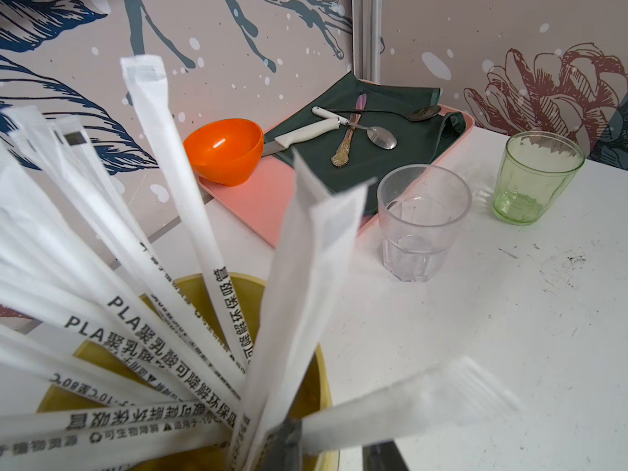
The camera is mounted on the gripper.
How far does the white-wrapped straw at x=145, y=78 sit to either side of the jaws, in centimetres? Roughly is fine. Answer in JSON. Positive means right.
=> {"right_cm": -7}
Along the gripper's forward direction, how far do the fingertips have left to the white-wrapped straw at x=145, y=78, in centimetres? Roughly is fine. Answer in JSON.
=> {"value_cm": 7}
